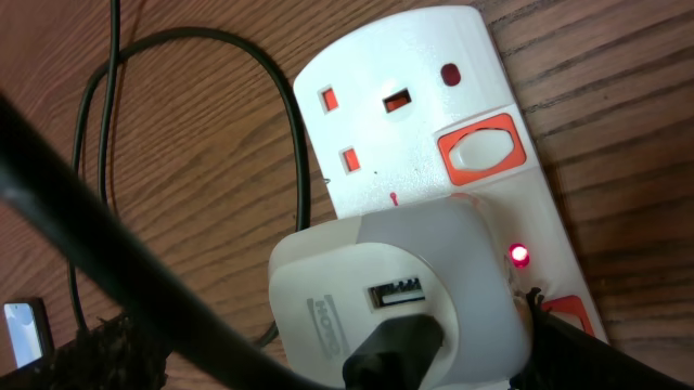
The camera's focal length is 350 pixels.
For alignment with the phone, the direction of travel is left.
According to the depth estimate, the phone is 326 mm from the camera.
